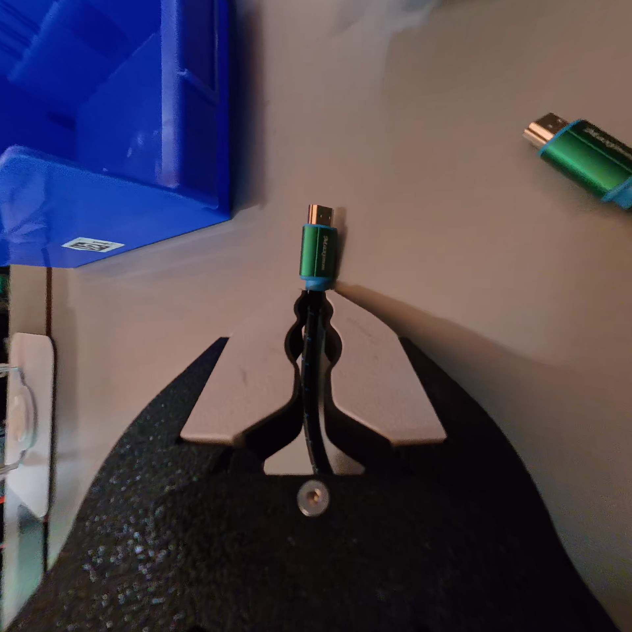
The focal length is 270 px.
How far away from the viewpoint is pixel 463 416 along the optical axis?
6.8 cm

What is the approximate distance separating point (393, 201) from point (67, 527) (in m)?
0.468

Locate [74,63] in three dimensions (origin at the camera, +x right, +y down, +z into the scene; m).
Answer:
(-0.234, -0.244, 0.257)

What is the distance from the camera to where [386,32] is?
13.3 cm

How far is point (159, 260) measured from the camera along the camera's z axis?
22.6cm

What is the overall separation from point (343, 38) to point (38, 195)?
175 mm

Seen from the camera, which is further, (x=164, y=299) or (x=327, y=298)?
(x=164, y=299)

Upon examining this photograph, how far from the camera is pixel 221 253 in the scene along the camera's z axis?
189 millimetres

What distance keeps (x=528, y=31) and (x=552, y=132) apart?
0.161ft

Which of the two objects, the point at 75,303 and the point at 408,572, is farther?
the point at 75,303

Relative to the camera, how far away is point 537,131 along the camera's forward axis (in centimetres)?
9.6

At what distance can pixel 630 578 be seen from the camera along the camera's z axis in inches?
3.44

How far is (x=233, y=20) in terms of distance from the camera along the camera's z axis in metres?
0.188

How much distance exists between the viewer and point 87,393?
28.6 centimetres

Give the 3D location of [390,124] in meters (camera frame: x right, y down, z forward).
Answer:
(0.037, -0.095, 0.131)

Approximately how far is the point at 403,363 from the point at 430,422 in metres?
0.021

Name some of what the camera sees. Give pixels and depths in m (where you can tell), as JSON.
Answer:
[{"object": "green plug", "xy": [318, 254], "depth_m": 0.132}, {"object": "cable", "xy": [313, 386]}, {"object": "blue bin", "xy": [113, 143], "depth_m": 0.265}, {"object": "desk", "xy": [427, 219], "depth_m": 0.122}]

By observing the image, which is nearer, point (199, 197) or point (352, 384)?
point (352, 384)
